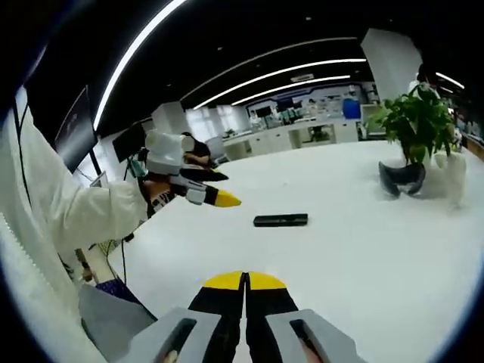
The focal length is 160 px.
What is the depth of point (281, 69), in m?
3.04
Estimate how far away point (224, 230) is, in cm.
47.4
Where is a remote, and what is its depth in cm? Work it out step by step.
Position in the image: (280, 220)
Edges: (252, 221), (308, 219)
Span in the image = √((308 - 252)² + (221 - 219)²) = 56 px
Actual span ≈ 15.1 cm
Distance = focal length × actual span / span in the image = 160 × 15.1 / 56 = 43.1 cm
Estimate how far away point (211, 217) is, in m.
0.57
